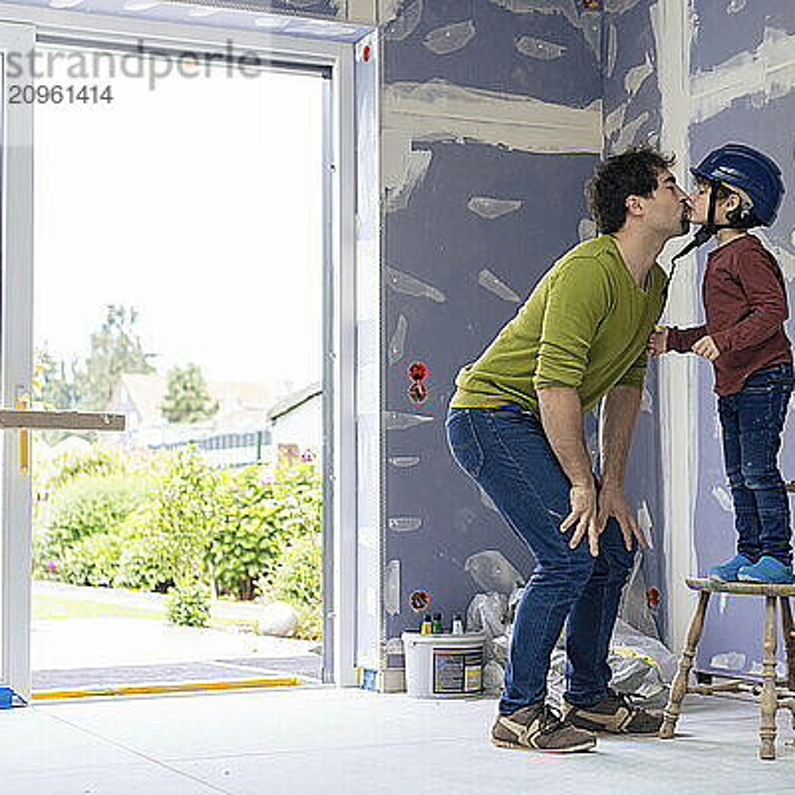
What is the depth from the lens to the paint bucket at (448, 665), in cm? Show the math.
Opposite edges: (404, 665), (483, 665)
Actual size across the line of sight ≈ 25.2 cm
Size in pixels = 483 - 404 = 79 px
Focal length ≈ 1490 px
Distance = focal length * actual size / size in pixels = 1490 * 25.2 / 79 = 475.3 cm
